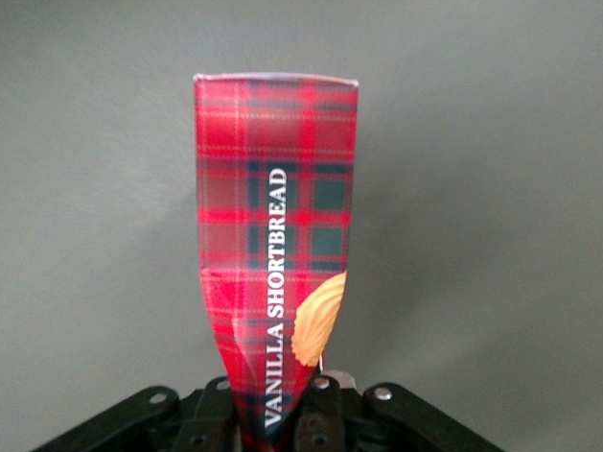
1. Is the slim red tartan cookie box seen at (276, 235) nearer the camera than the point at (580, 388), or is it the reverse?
slim red tartan cookie box seen at (276, 235)
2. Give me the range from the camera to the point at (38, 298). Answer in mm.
268
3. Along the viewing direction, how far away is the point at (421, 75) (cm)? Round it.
25
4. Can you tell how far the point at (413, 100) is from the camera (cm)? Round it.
26
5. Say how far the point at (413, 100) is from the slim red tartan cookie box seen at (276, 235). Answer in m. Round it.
0.20
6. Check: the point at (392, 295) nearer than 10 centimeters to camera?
Nope
